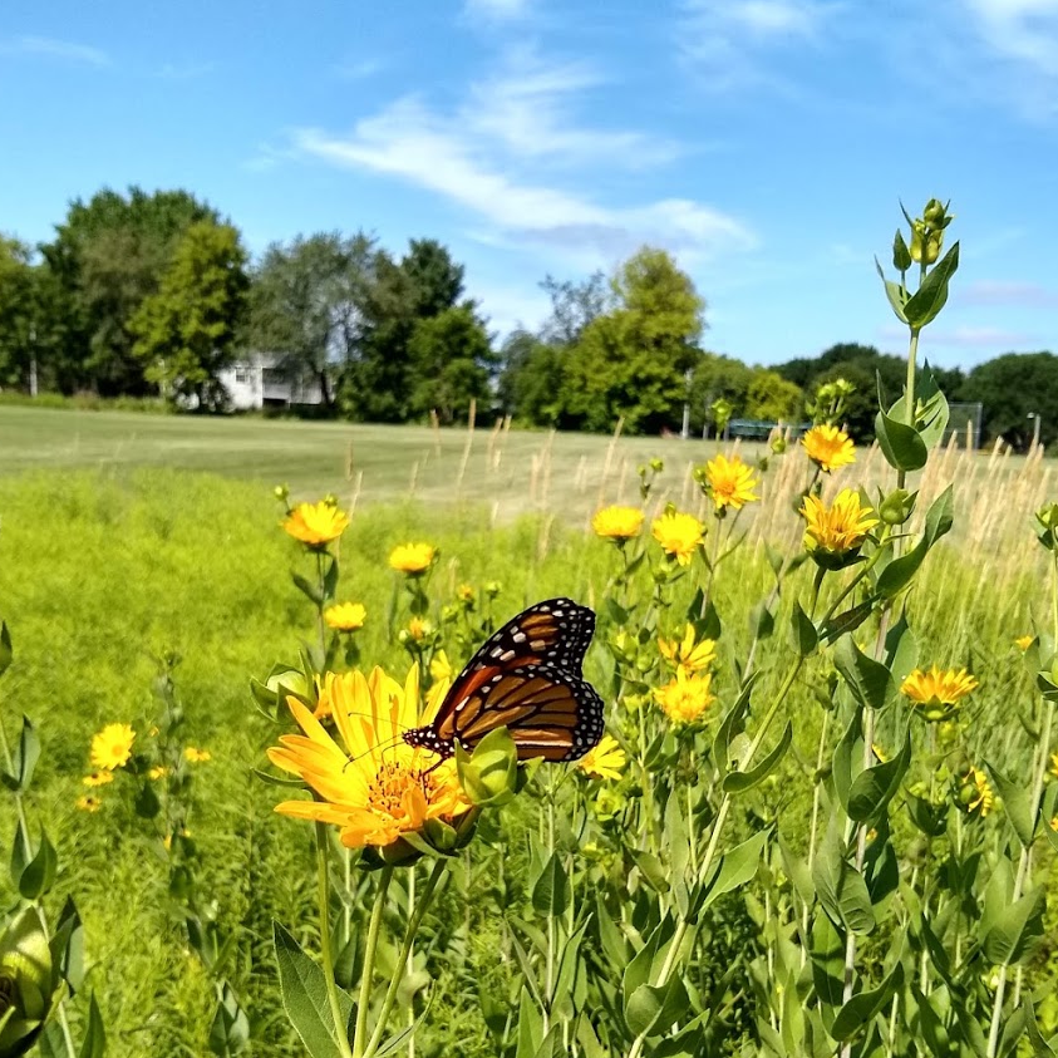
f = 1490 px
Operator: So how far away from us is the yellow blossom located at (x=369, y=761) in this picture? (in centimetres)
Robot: 60.6
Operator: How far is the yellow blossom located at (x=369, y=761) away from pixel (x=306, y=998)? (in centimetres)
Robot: 10.6
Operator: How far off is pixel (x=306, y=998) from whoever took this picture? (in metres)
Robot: 0.545
